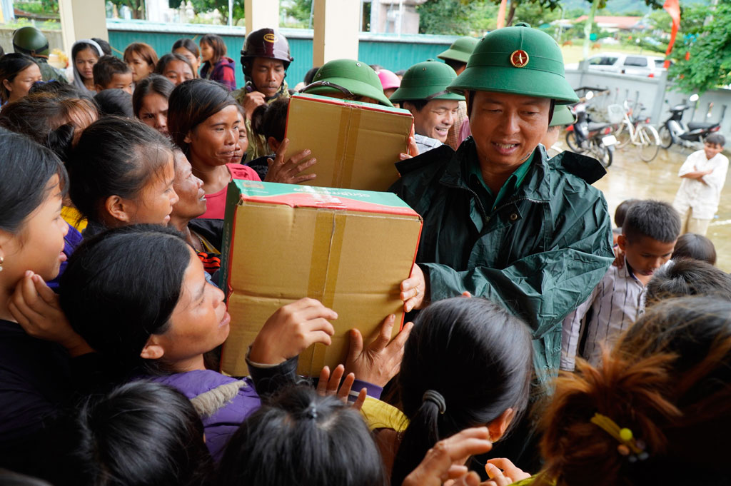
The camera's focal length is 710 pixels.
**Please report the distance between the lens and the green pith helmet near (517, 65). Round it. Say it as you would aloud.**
One hundred fifty-seven centimetres

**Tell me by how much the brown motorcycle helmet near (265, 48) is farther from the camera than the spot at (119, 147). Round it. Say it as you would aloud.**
One hundred forty-nine centimetres

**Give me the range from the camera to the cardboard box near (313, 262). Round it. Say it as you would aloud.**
One hundred thirty-two centimetres

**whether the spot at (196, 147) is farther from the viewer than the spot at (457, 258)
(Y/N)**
Y

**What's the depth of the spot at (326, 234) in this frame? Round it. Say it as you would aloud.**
One hundred thirty centimetres

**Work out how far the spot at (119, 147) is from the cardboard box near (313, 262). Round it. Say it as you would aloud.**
Sixty-one centimetres

